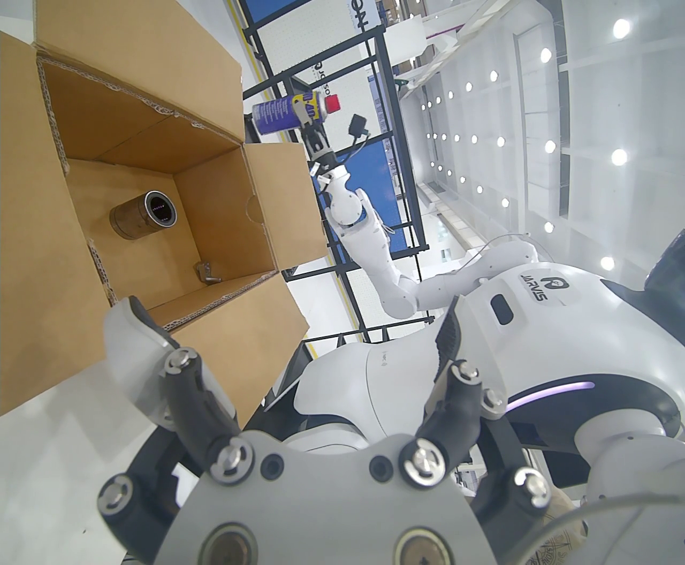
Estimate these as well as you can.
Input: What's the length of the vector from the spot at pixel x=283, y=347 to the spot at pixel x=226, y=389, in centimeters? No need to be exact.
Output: 13
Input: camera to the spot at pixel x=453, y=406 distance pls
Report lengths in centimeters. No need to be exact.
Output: 7
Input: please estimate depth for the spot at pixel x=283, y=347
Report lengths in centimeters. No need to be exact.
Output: 38
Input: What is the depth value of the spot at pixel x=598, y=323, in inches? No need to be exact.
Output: 12
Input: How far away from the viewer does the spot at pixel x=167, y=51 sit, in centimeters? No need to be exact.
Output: 26
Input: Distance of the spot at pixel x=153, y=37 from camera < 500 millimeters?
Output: Yes.
